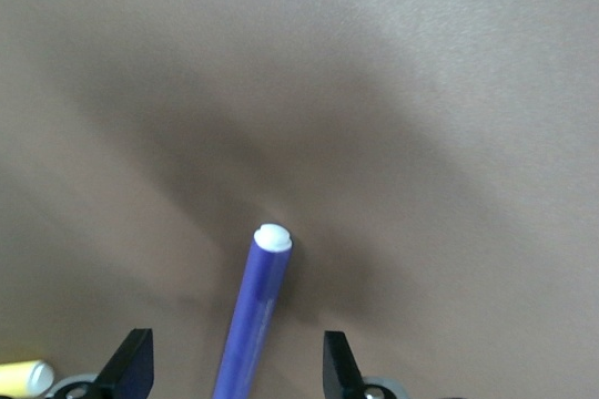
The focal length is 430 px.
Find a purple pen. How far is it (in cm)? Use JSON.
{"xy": [272, 244], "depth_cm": 16.5}
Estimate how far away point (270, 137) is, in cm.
16.0
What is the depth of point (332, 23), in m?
0.144
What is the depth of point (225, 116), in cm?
16.0
